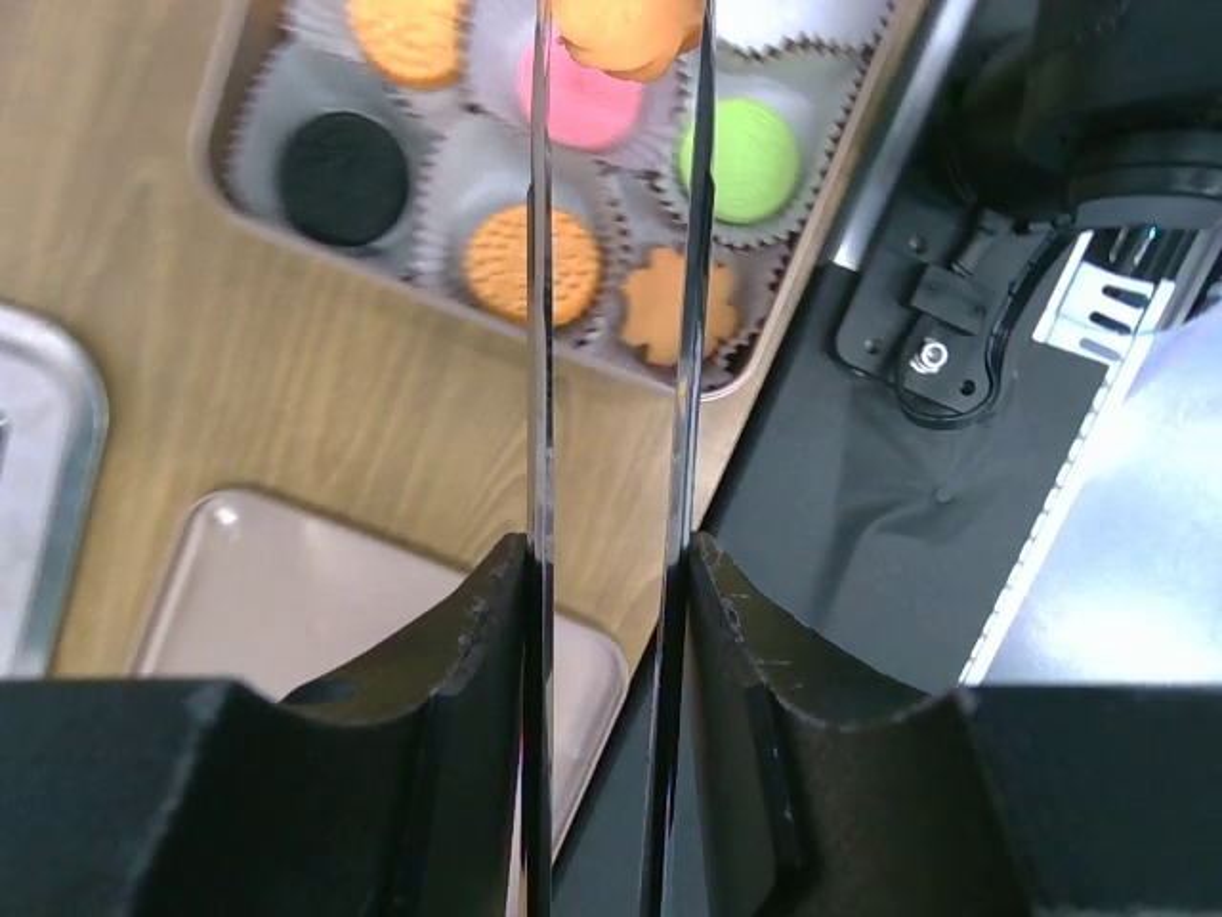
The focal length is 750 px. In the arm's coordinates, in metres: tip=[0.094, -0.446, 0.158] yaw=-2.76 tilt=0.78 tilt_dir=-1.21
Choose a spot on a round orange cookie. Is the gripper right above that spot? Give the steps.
Round orange cookie: at (409, 39)
Going straight down, the gripper lands at: (605, 469)
Error right in the image ~ -0.068 m
Error up in the image ~ 0.156 m
Image right, in the arm's axes = (cos(yaw), sin(yaw)) = (cos(-2.76), sin(-2.76)) = (-0.928, -0.372)
Image up, in the arm's axes = (-sin(yaw), cos(yaw)) = (0.372, -0.928)
Move = error right * image right + error up * image up = -0.068 * (-0.928, -0.372) + 0.156 * (0.372, -0.928) = (0.121, -0.119) m
New position = tip + move = (0.094, -0.446) + (0.121, -0.119) = (0.215, -0.565) m
Length of the move = sqrt(0.121**2 + (-0.119)**2) = 0.170 m
Lined up (within 0.02 m)? 0.170 >= 0.02, so no
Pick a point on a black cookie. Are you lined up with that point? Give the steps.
Black cookie: at (340, 176)
Going straight down, the gripper lands at: (605, 469)
Error right in the image ~ -0.094 m
Error up in the image ~ 0.109 m
Image right, in the arm's axes = (cos(yaw), sin(yaw)) = (cos(-2.76), sin(-2.76)) = (-0.928, -0.372)
Image up, in the arm's axes = (-sin(yaw), cos(yaw)) = (0.372, -0.928)
Move = error right * image right + error up * image up = -0.094 * (-0.928, -0.372) + 0.109 * (0.372, -0.928) = (0.128, -0.066) m
New position = tip + move = (0.094, -0.446) + (0.128, -0.066) = (0.222, -0.512) m
Length of the move = sqrt(0.128**2 + (-0.066)**2) = 0.144 m
Lined up (within 0.02 m)? 0.144 >= 0.02, so no
